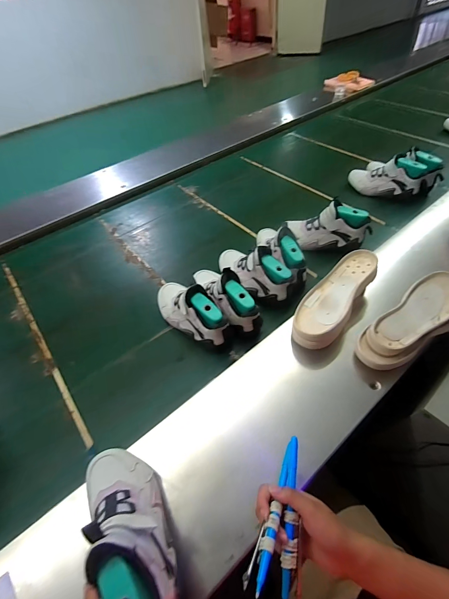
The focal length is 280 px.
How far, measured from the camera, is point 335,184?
1217mm

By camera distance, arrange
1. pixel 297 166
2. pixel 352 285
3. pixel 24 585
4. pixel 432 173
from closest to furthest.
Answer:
pixel 24 585 < pixel 352 285 < pixel 432 173 < pixel 297 166

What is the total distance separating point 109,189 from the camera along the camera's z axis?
112.2 centimetres

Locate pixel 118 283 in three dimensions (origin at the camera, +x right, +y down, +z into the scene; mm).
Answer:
(-281, -42, 776)

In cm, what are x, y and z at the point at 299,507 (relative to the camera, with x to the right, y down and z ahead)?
(8.9, 24.3, 31.2)

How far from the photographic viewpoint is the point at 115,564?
0.293m

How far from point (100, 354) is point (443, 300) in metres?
0.729

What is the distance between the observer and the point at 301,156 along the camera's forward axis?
1265mm

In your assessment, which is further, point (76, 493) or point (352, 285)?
point (352, 285)

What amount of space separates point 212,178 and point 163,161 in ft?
0.946

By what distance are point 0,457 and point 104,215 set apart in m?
0.742

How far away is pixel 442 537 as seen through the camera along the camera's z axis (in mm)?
611

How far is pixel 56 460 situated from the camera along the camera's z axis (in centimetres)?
50.4

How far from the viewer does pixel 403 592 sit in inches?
11.02

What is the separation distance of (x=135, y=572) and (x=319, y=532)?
0.204m

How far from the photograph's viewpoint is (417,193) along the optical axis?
0.826 metres

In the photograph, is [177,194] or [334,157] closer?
[177,194]

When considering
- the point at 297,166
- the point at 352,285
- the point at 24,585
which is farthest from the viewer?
the point at 297,166

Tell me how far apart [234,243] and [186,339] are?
349 millimetres

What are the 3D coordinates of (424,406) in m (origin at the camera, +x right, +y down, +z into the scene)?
(0.388, 0.207, 0.506)

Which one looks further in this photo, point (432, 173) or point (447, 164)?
point (447, 164)

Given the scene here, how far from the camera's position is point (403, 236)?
180.2 cm

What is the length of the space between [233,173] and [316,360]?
81.9 cm
